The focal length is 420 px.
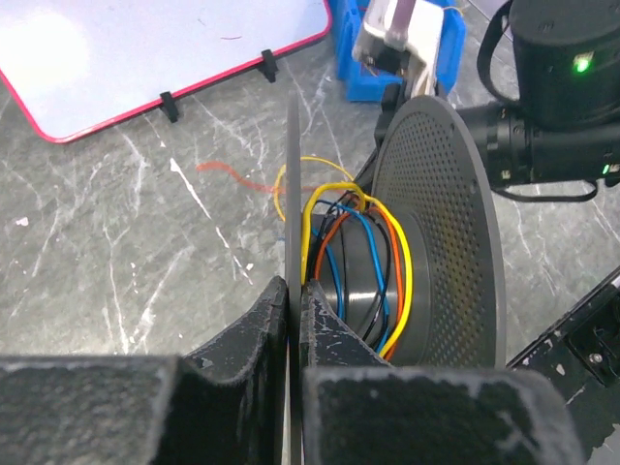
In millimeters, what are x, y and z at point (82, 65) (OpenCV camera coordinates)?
(-267, -197, 493)

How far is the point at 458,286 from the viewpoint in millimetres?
153

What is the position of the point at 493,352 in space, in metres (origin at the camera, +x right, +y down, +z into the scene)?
(0.057, 0.037, 0.129)

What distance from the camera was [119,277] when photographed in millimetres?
460

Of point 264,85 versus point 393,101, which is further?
point 264,85

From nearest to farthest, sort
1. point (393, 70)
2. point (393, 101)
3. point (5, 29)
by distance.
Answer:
point (393, 70) → point (393, 101) → point (5, 29)

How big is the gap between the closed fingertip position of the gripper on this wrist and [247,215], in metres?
0.371

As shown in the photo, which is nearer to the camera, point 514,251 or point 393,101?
point 393,101

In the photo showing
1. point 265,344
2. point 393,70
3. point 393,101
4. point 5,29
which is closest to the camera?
point 265,344

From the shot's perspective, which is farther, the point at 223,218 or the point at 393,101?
the point at 223,218

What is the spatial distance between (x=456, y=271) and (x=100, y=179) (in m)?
0.474

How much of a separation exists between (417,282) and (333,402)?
0.501ft

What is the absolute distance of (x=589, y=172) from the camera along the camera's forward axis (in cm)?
24.2

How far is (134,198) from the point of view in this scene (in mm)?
501

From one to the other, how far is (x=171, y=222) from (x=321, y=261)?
36.1cm

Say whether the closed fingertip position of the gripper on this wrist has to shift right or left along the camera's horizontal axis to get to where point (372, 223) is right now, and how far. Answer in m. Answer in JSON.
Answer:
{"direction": "right", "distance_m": 0.031}

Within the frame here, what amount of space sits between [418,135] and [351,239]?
0.191ft

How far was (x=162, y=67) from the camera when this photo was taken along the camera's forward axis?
0.530m

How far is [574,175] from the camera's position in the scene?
247 mm

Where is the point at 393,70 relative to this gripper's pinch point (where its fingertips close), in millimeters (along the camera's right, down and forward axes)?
(53, -113, 94)

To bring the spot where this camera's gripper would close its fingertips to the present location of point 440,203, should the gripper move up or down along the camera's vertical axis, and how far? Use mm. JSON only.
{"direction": "up", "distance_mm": 30}

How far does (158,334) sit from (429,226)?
35.3 cm

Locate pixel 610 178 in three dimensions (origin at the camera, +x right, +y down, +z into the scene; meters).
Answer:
(0.179, -0.032, 0.244)

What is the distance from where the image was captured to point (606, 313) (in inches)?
19.69

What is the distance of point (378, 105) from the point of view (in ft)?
2.010

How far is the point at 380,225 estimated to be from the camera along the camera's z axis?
18.2 cm

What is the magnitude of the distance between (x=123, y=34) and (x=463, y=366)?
535mm
